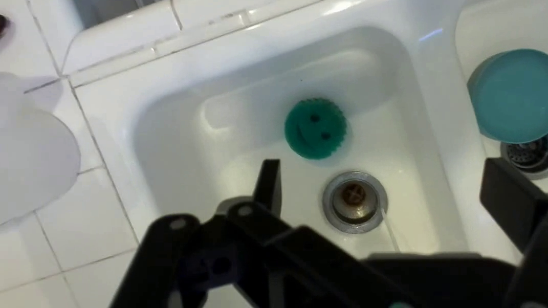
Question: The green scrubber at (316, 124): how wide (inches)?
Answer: The span of the green scrubber at (316, 124) from edge to edge is 3.9 in.

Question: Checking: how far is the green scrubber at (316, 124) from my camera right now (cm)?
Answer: From the viewpoint of this photo, the green scrubber at (316, 124) is 59.5 cm away.

